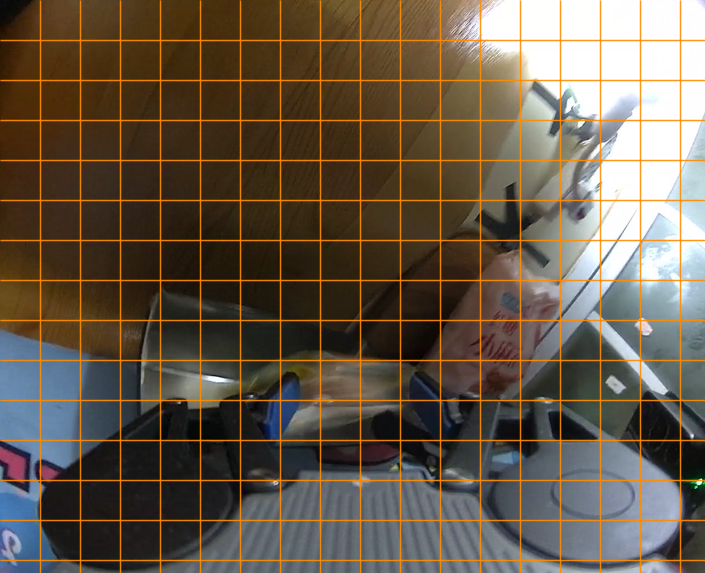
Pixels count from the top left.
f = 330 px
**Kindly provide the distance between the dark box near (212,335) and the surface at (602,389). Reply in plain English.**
The distance is about 0.628 m.

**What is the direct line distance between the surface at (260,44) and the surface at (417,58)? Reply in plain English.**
About 0.109 m, straight-line.

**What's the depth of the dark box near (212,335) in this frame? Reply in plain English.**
Roughly 0.210 m from the viewpoint.

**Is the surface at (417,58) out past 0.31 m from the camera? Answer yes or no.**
No.

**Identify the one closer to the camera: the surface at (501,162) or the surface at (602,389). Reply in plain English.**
The surface at (501,162) is closest.

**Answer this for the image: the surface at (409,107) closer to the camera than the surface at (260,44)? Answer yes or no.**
No.

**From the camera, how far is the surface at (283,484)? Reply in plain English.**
About 0.061 m from the camera.

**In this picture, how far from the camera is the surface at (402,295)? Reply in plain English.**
Estimated at 0.369 m.

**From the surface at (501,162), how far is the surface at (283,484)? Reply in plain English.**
It's about 0.373 m.

